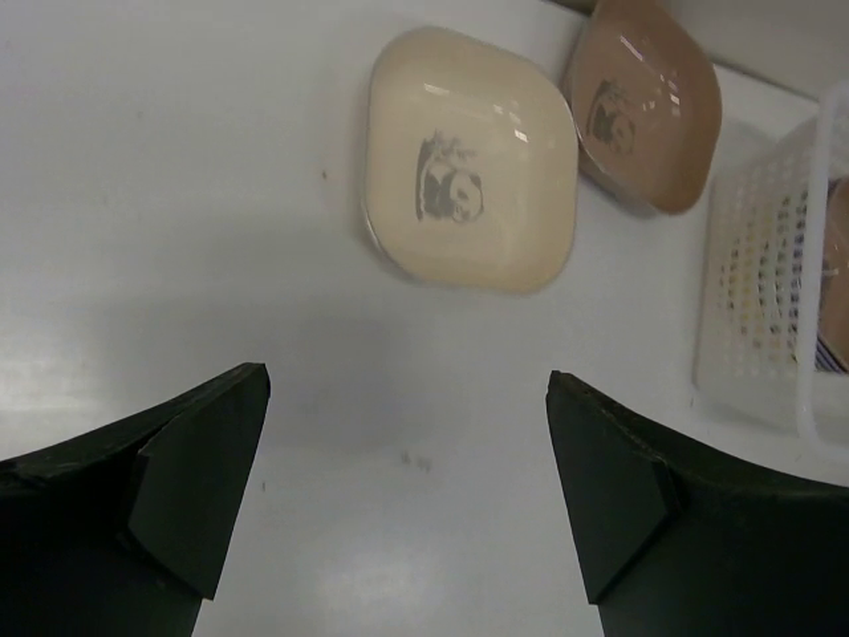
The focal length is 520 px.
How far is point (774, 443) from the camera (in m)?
0.488
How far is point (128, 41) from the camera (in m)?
0.243
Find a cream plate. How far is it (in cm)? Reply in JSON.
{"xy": [472, 158], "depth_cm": 33.3}
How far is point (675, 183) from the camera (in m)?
0.403
